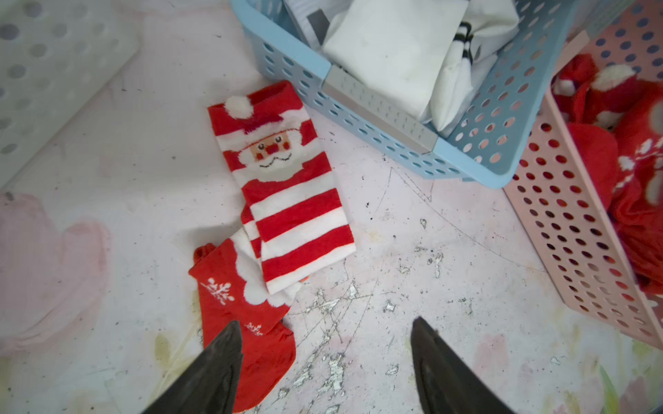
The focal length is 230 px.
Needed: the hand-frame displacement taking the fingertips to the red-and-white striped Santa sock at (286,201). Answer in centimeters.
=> Approximately 3 cm to the left, 0 cm up and 10 cm forward.
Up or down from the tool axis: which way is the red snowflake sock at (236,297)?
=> For pointing at the red snowflake sock at (236,297), the required vertical shift in the gripper's frame is down.
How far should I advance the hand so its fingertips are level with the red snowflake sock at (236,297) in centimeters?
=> The red snowflake sock at (236,297): 7 cm.
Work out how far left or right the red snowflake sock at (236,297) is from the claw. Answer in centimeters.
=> Approximately 7 cm to the left.
